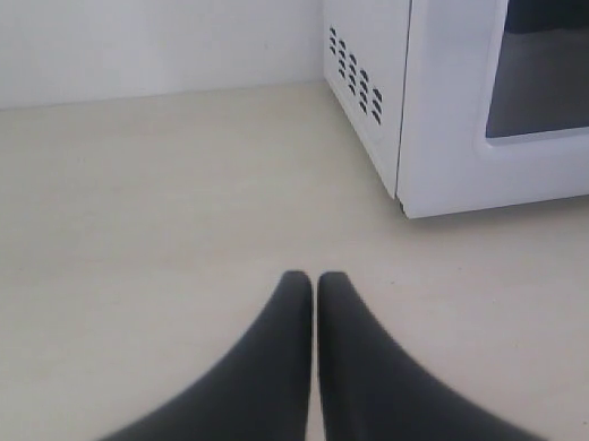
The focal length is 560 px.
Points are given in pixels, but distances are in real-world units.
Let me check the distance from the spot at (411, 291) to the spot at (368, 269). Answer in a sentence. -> The distance is about 0.036 m.
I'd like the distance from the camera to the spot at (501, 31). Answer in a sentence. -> The spot at (501, 31) sits about 0.338 m away.
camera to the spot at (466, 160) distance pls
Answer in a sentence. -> I'd estimate 0.399 m.
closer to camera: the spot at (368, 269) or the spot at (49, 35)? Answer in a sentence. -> The spot at (368, 269) is nearer.
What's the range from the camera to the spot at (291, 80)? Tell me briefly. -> Close to 0.683 m.
